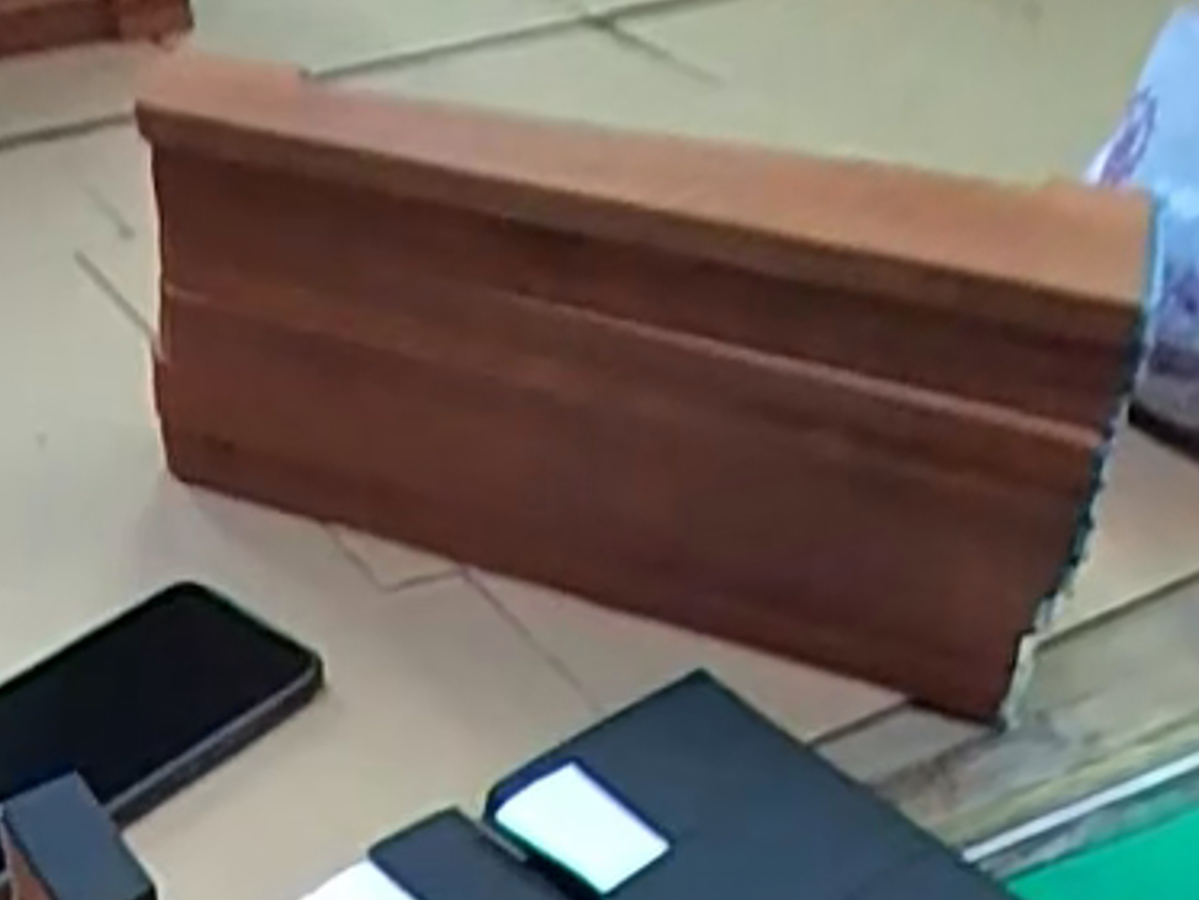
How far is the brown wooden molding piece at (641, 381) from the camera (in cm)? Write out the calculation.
Opposite edges: (157, 323), (1106, 463)
Physical size ≈ 34.7 cm
Apparent size = √((1106 − 157)² + (463 − 323)²) = 959 px
Focal length ≈ 1810 px
Distance = focal length × physical size ÷ apparent size = 1810 × 34.7 ÷ 959 = 65.5 cm
